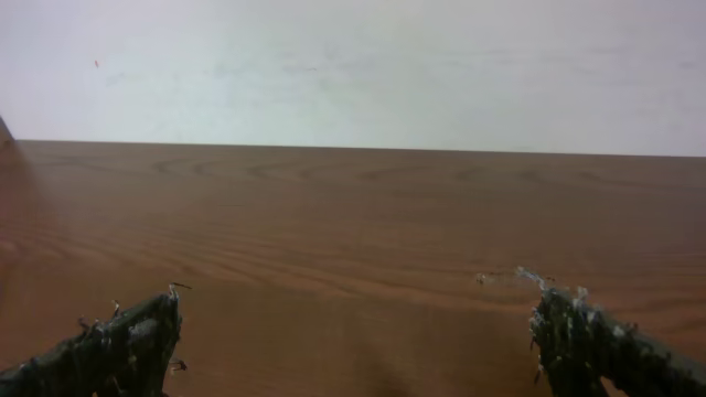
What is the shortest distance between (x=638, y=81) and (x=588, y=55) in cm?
7.7

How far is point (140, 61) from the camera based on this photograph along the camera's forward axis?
2.189 feet

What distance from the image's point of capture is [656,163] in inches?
18.93

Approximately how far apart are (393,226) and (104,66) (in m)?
0.67

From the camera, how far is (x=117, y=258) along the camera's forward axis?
40.7 cm

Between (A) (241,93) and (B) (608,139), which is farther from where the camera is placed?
(A) (241,93)

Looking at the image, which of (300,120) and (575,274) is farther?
(300,120)

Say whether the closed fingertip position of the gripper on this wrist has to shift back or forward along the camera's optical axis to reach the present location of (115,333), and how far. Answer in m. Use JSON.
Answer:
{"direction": "back", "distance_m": 0.024}

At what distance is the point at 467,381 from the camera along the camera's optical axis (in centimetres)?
25.1

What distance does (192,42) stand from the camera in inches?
24.45

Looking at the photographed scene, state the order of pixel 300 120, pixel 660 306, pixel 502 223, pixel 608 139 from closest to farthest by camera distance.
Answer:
pixel 660 306 → pixel 502 223 → pixel 608 139 → pixel 300 120

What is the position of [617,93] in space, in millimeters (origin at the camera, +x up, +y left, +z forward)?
(146, -376, 499)

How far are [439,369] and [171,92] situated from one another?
67.4cm

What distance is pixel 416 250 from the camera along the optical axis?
1.224 ft

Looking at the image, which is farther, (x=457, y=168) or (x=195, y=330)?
(x=457, y=168)

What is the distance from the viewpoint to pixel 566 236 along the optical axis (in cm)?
37.0

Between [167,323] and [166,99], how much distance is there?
0.72 metres

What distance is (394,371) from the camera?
262mm

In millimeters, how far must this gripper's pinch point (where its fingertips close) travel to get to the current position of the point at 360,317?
224

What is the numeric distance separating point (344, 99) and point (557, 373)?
563 mm

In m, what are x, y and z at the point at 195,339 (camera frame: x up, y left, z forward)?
(-0.121, 0.131, 0.302)

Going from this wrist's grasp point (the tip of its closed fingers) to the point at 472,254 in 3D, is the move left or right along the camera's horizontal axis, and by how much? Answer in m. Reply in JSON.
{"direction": "right", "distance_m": 0.125}

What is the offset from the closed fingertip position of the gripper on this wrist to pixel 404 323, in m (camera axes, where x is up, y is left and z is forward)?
(-0.071, -0.045, 0.202)

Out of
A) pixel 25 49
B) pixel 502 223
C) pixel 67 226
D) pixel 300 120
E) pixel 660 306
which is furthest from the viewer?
pixel 25 49

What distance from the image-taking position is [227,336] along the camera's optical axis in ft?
0.99

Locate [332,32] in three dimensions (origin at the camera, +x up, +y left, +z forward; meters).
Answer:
(0.255, 0.027, 0.554)

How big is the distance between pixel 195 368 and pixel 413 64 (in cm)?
48.4
